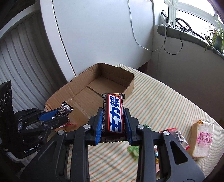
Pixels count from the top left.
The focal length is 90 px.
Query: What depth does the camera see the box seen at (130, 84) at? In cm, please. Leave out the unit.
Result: 21.7
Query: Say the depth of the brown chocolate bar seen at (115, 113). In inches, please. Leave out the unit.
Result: 4.1
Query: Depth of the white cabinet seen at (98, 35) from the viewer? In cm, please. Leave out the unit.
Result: 27.5
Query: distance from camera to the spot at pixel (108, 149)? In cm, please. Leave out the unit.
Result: 16.2
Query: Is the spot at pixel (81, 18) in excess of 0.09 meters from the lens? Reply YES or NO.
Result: YES
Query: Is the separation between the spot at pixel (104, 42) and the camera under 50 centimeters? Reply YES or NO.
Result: YES
